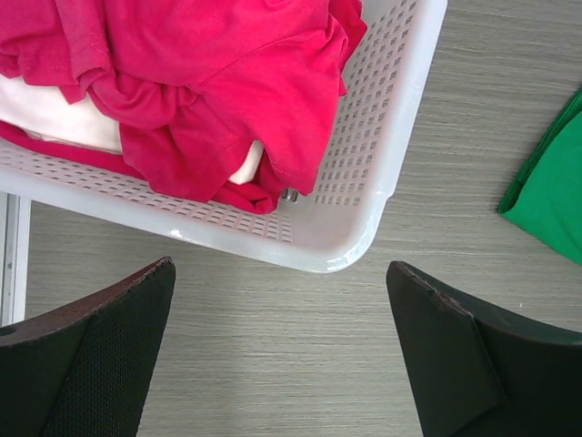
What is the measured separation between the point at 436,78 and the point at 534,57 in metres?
0.107

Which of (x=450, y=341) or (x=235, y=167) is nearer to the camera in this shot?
(x=450, y=341)

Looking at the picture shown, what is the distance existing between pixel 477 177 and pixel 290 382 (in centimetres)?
27.1

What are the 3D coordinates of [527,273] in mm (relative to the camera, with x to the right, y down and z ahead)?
(240, 54, 359)

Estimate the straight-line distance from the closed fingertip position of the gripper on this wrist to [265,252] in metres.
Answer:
0.079

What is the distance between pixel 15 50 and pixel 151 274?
223 millimetres

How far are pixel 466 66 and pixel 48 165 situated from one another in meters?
0.376

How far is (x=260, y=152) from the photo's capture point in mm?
277

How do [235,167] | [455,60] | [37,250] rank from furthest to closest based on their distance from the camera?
[455,60], [37,250], [235,167]

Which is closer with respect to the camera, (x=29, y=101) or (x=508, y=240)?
(x=29, y=101)

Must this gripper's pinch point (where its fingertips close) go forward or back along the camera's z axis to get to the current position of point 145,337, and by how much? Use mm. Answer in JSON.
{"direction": "back", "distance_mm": 33}

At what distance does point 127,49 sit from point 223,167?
94 mm

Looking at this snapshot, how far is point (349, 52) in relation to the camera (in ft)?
0.921

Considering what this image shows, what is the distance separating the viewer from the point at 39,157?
25.6 cm

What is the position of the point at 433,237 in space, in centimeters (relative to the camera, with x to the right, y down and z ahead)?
(13.8, 1.6, 34.8)

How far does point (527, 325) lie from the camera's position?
0.258 ft

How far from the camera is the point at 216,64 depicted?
0.219 metres

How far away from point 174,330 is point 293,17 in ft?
0.890

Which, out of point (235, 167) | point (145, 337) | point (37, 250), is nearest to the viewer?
point (145, 337)

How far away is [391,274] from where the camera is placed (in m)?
0.143

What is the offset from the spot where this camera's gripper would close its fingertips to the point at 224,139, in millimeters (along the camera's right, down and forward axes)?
(-43, -73, 95)

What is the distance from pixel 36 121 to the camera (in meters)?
0.263

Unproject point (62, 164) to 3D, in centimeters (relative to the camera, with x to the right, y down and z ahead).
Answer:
(-16.8, -4.1, 25.8)

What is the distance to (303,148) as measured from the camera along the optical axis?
25.6 centimetres

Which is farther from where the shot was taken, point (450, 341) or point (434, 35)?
point (434, 35)

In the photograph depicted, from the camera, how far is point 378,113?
24.6cm

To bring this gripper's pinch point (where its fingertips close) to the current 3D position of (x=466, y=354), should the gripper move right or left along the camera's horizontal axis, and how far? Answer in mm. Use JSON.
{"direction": "right", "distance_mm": 45}
